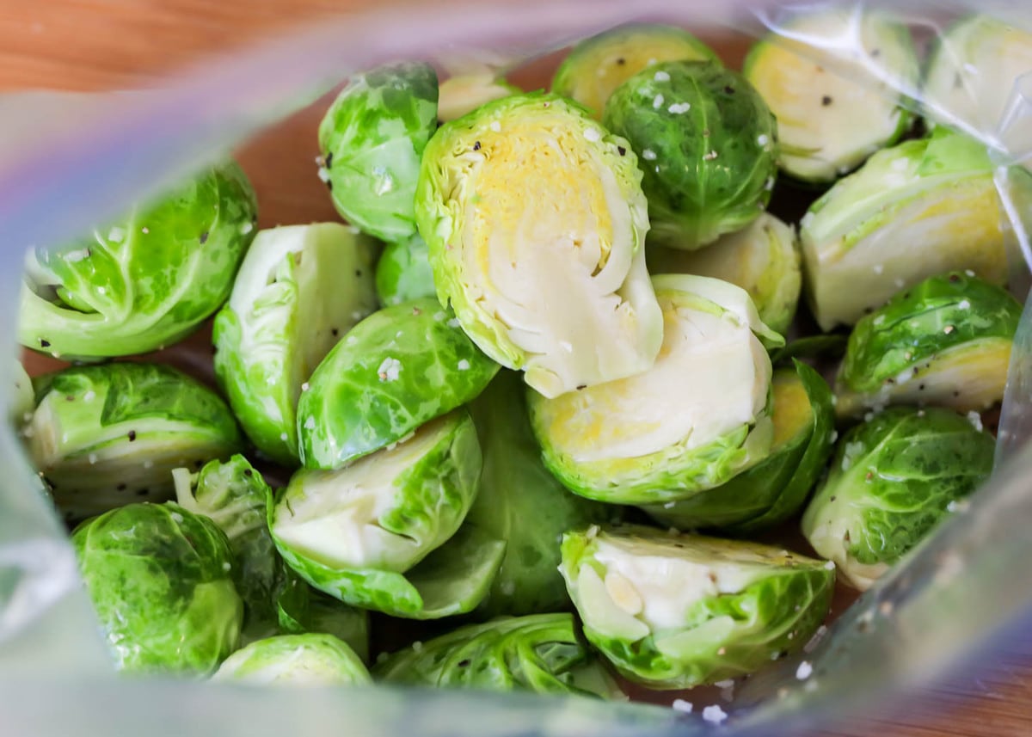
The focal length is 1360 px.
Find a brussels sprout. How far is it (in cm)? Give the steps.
Location: (542, 241)
Edges: (484, 107), (602, 381)
Apparent size = sqrt((602 - 484)**2 + (381 - 107)**2) = 298 px
Physical size ~ 4.0 cm
Distance from the camera = focal length * physical size / apparent size = 1360 * 4.0 / 298 = 18.3 cm
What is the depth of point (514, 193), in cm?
18.3
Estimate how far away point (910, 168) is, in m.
0.204
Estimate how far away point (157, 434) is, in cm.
19.5
